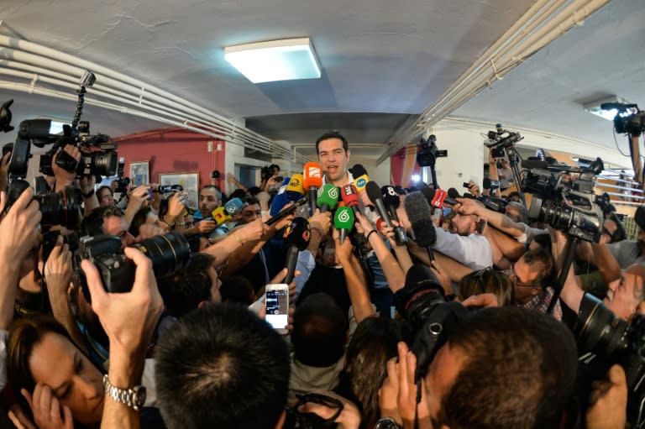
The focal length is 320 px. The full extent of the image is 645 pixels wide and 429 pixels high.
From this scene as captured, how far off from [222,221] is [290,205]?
128cm

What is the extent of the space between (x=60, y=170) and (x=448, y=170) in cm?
557

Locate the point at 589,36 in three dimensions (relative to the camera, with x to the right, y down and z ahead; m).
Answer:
(2.37, -1.59, 2.88)

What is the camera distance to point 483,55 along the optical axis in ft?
10.2

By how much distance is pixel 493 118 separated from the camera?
18.5ft

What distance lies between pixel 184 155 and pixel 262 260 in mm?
4477

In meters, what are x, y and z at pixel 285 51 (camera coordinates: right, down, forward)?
(-0.36, -1.55, 3.08)

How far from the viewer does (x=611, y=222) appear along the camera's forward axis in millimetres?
1471

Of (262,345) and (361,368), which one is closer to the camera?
(262,345)

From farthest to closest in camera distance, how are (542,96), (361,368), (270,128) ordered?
(270,128) > (542,96) > (361,368)

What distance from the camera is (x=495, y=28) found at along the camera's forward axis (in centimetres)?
275

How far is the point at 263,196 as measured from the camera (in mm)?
4594

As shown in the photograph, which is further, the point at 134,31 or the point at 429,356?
the point at 134,31

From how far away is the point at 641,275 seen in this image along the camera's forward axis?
1.16 meters

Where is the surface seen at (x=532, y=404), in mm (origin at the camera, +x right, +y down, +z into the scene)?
(380, 344, 586)

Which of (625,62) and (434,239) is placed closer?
(434,239)

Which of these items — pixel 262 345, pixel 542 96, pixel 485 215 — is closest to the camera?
pixel 262 345

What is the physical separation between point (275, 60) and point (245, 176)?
4285mm

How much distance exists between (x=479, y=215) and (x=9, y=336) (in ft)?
7.37

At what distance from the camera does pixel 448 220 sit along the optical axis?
2.93 m

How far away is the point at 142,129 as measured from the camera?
6.09 m

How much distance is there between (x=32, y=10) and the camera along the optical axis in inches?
95.2

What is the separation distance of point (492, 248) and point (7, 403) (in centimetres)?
233
